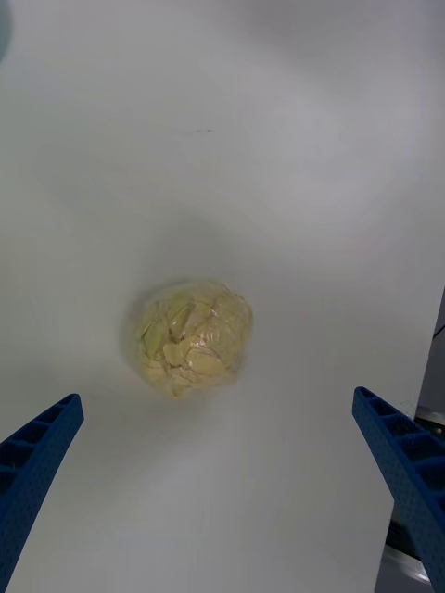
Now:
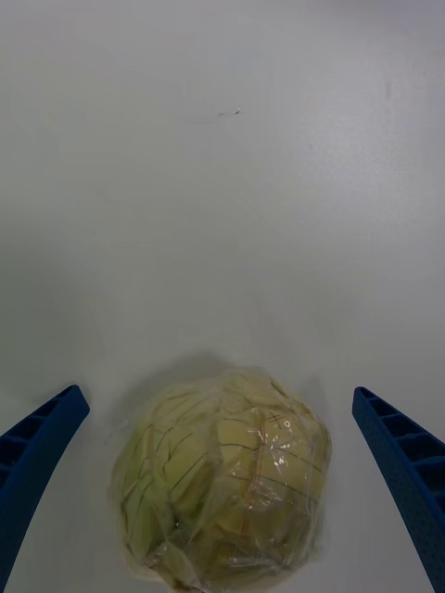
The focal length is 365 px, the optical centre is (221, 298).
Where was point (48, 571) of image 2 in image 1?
[90, 390]
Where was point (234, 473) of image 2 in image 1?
[201, 313]
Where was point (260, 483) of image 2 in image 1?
[214, 320]
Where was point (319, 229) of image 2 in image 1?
[264, 210]
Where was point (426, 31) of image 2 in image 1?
[348, 85]
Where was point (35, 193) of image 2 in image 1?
[87, 171]
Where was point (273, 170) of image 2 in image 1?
[237, 169]
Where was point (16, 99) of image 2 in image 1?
[76, 111]
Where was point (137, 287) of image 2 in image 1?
[147, 235]
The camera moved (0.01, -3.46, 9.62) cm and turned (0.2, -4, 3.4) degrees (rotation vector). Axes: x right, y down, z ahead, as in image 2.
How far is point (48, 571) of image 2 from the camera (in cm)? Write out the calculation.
Match in image 1: (90, 390)
Lens distortion: small
Corrected for the turn = (90, 390) rotated by (-0.2, 4, -3.4) degrees = (124, 396)
Shift in y = 396 − 571 = -175 px
Pixels from centre = 396 − 298 = 98 px
Depth = (focal length × move down − pixels from centre × move ahead) ÷ shift = (365 × (-3.46) − 98 × 9.62) ÷ (-175) = (-1262.9 − 942.76) ÷ (-175) = -2205.66 ÷ (-175) = 12.6 cm
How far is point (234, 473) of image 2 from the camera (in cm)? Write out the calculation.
Match in image 1: (201, 313)
Lens distortion: small
Corrected for the turn = (201, 313) rotated by (-0.2, 4, -3.4) degrees = (227, 315)
Shift in y = 315 − 473 = -158 px
Pixels from centre = 315 − 298 = 17 px
Depth = (focal length × move down − pixels from centre × move ahead) ÷ shift = (365 × (-3.46) − 17 × 9.62) ÷ (-158) = (-1262.9 − 163.54) ÷ (-158) = -1426.44 ÷ (-158) = 9.0 cm
